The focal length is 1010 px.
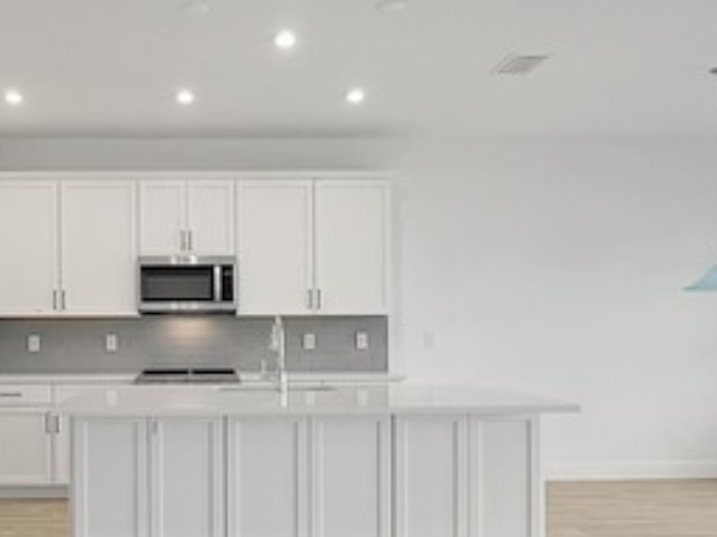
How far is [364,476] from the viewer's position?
182 inches

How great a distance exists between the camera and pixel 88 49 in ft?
18.6

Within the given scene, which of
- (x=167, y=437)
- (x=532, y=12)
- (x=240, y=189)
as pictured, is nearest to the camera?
(x=167, y=437)

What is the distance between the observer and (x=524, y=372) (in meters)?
8.63

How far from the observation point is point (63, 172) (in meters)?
7.69

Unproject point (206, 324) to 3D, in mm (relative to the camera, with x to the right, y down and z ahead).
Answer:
(-1250, 461, 8145)

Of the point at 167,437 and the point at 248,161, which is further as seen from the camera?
the point at 248,161

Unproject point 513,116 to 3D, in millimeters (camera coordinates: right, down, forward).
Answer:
(1127, -1123, 7895)

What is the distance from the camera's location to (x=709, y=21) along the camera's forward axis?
5647 mm

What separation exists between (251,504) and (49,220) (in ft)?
12.8

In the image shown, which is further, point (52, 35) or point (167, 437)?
point (52, 35)

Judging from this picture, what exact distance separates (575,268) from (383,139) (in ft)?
6.37

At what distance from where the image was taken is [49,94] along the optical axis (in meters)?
6.65

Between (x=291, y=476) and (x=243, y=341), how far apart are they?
144 inches

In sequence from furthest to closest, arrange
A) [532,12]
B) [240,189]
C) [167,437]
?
[240,189] → [532,12] → [167,437]

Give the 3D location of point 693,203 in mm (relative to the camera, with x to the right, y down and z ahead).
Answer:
(2750, -516, 8932)

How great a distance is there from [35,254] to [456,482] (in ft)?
14.1

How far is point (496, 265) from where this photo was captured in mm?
8669

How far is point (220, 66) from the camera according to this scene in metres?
6.13

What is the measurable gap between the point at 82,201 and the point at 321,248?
1.90 metres

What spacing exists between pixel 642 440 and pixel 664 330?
37.0 inches

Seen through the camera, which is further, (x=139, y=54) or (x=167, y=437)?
(x=139, y=54)

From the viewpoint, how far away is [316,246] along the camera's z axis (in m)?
7.93
